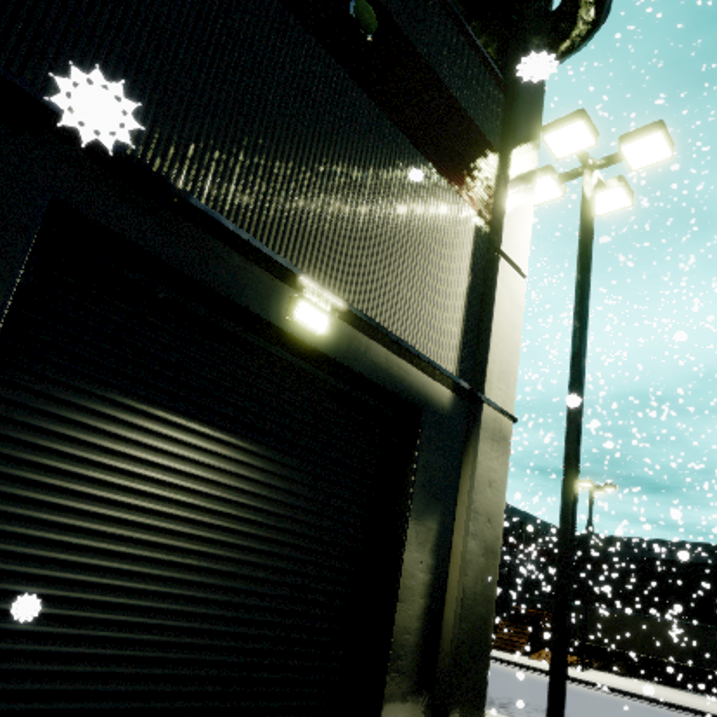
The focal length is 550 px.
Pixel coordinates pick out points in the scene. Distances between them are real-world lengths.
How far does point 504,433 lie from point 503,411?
0.36 m

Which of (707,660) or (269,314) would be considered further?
(707,660)

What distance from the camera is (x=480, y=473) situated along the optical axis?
785 cm

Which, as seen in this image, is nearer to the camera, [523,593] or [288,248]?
[288,248]

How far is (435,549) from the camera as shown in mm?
7179

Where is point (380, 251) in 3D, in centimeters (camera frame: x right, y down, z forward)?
(24, -129, 718)

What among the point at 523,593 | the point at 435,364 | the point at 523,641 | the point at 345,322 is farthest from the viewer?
the point at 523,593

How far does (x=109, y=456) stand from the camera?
178 inches

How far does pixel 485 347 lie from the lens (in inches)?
335

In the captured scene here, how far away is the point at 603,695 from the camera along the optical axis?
21798 millimetres

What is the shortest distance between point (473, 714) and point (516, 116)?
9.42m

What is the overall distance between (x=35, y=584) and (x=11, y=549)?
334 mm

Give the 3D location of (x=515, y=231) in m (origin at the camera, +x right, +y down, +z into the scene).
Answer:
(2.54, -2.03, 9.62)

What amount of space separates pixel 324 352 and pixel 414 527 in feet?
8.44

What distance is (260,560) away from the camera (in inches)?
217

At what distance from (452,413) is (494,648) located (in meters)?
29.4

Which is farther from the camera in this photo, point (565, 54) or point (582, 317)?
point (565, 54)

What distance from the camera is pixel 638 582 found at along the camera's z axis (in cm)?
4181

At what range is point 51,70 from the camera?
4389mm

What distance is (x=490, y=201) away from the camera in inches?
377

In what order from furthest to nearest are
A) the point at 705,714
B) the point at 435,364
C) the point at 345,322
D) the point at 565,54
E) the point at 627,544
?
the point at 627,544 → the point at 705,714 → the point at 565,54 → the point at 435,364 → the point at 345,322

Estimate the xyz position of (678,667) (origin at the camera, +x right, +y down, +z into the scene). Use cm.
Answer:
(1738, 1703, 3004)

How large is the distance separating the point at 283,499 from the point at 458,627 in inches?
121
